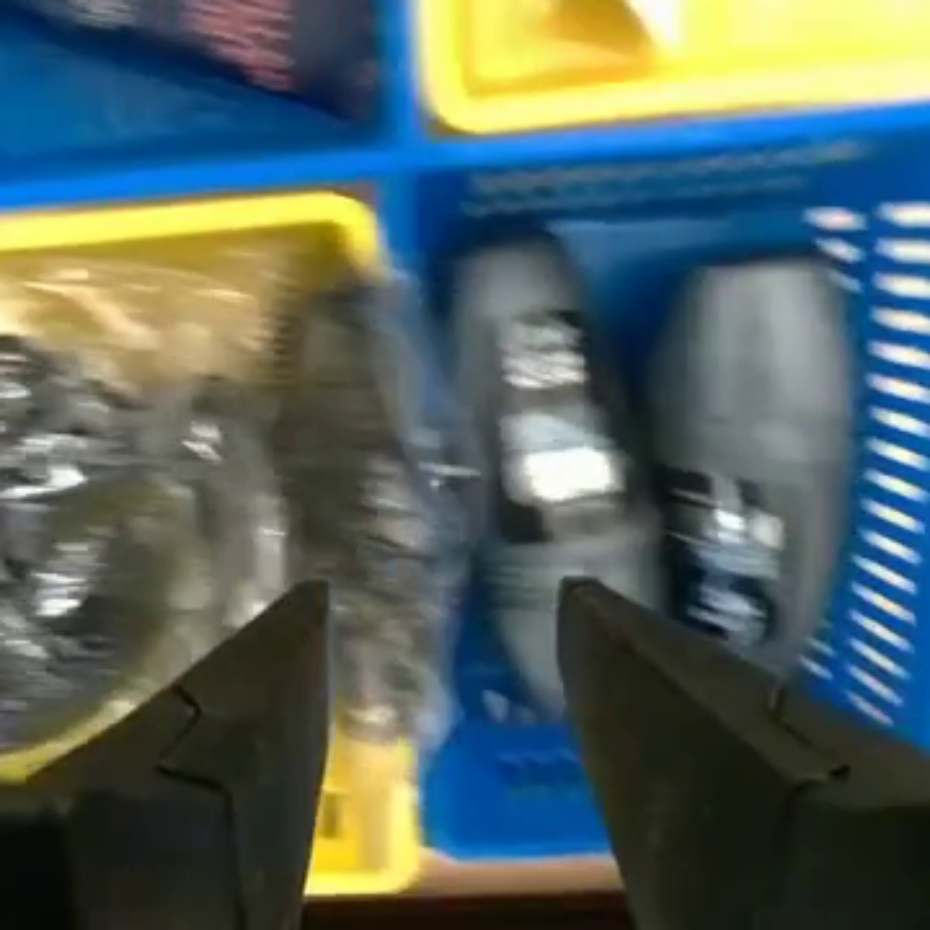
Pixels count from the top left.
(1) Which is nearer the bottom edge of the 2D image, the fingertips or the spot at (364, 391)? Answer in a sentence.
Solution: The fingertips are closer to the bottom edge than the spot at (364, 391).
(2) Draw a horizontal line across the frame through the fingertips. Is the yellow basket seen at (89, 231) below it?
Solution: No.
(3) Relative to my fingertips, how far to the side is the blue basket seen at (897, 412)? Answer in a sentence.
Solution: Taken left-right from the claw, the blue basket seen at (897, 412) is located 10.3 centimeters to the right.
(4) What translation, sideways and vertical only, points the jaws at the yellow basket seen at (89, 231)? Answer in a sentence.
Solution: The end effector points straight at the yellow basket seen at (89, 231) after shifting 6.1 centimeters to the left and 4.3 centimeters up.
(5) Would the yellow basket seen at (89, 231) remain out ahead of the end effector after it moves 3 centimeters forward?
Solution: yes
